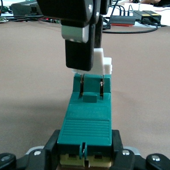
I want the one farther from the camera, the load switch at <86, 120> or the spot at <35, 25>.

That's the spot at <35, 25>.

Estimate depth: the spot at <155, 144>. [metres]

Roughly 0.158 metres.

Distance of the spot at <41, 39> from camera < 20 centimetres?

no

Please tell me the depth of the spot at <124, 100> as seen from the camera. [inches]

8.6 inches from the camera.

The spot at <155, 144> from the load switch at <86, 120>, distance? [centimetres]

Approximately 7.3 centimetres.

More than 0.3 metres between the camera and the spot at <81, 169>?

no

